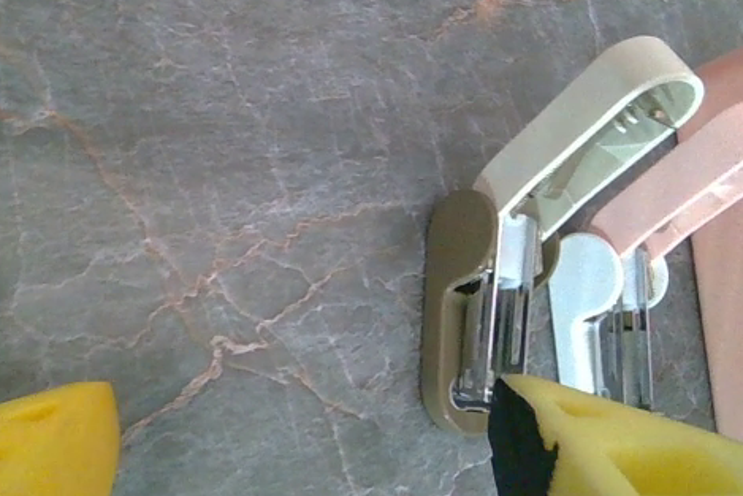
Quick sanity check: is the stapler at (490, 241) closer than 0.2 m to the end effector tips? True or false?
true
